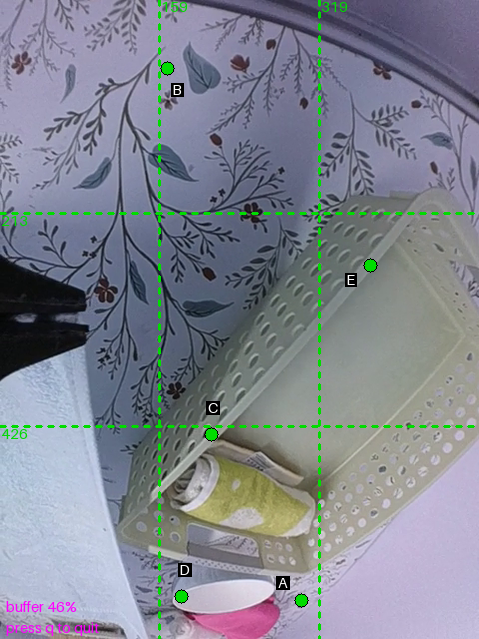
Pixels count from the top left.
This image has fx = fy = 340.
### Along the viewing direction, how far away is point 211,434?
16.4 cm

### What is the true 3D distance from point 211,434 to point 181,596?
31.1 cm

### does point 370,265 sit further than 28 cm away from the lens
no

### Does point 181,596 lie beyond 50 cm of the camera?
no

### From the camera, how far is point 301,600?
49.9 cm

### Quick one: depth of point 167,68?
16.0 cm

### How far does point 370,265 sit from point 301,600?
68.2 cm

